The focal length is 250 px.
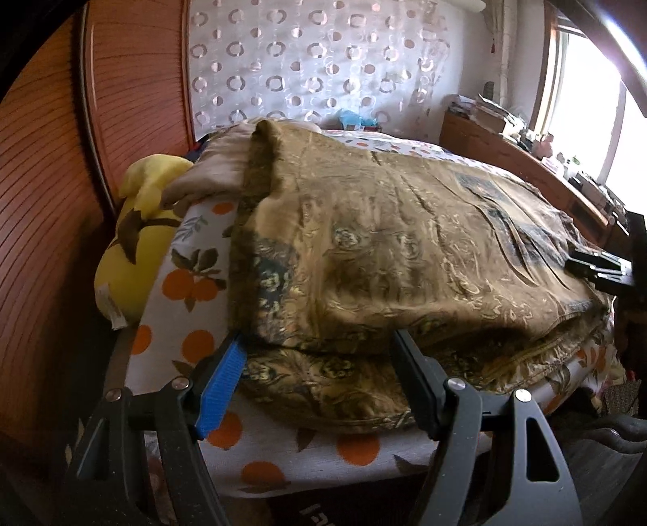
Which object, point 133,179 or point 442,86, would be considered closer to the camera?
point 133,179

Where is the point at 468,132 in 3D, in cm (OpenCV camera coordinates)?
(121.9, -112.7, 151.3)

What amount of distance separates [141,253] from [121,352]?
6.92 inches

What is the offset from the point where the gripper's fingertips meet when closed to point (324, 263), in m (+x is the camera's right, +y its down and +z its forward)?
(0.004, -0.040, 0.015)

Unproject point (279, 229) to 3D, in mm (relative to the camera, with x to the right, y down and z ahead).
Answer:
(-23, -26, 150)

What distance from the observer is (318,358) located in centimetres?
11.9

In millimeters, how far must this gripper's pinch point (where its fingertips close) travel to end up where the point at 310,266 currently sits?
41

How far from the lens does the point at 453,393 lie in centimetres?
6.5

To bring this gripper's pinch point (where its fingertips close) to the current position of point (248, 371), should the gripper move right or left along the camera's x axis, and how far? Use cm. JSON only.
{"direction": "left", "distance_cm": 3.2}

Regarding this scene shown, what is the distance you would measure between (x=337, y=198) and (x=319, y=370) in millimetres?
125

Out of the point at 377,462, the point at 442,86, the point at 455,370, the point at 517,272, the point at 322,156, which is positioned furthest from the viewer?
the point at 442,86

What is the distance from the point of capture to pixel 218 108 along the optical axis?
1554 millimetres

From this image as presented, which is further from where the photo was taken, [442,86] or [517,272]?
[442,86]

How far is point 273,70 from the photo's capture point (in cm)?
141.2

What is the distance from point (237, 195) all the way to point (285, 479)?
0.699ft

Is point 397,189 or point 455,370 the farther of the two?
point 397,189

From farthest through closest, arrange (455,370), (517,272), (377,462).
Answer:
1. (517,272)
2. (455,370)
3. (377,462)

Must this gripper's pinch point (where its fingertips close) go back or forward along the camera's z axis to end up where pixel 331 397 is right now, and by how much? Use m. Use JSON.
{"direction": "back", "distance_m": 0.029}

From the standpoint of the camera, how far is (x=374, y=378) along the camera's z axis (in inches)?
4.48

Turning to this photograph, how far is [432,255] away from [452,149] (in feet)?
7.289

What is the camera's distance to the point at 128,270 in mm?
267

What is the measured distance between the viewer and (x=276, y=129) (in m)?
0.258

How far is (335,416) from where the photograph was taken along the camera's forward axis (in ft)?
0.315

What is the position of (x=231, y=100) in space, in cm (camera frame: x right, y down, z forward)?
(-66.5, -133.1, 153.0)

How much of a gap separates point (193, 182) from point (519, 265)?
1.036ft

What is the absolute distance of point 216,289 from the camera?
0.493 ft

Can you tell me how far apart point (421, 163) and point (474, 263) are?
0.758 ft
